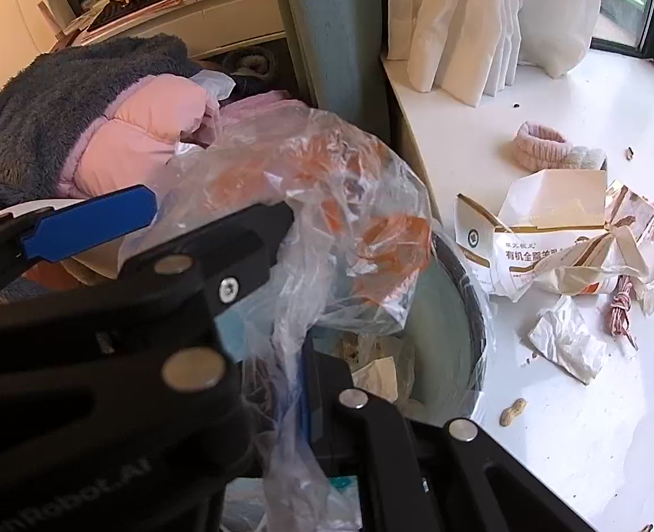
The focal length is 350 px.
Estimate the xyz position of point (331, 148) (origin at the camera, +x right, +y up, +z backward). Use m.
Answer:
(0.002, 0.036, -0.103)

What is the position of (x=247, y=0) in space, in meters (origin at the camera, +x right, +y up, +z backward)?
(-0.134, 0.493, -0.502)

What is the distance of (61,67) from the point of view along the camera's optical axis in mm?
348

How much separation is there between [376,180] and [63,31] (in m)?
1.055

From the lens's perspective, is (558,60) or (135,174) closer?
(135,174)

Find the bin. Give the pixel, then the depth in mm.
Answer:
(463, 304), 223 mm

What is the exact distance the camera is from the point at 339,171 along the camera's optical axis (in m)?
0.100

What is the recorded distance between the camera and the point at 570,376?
0.271 metres

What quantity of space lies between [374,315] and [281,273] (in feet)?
0.097

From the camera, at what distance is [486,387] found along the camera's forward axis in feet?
0.625

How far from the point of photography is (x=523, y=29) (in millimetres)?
403

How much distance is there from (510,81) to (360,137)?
1.658 ft

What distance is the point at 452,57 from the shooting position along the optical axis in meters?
0.411

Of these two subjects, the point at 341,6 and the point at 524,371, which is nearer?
the point at 524,371

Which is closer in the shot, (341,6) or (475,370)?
(475,370)

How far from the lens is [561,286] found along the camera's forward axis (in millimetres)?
256

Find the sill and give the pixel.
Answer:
(578, 430)

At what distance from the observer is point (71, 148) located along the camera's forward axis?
29.8cm

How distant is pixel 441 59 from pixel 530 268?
12.55 inches
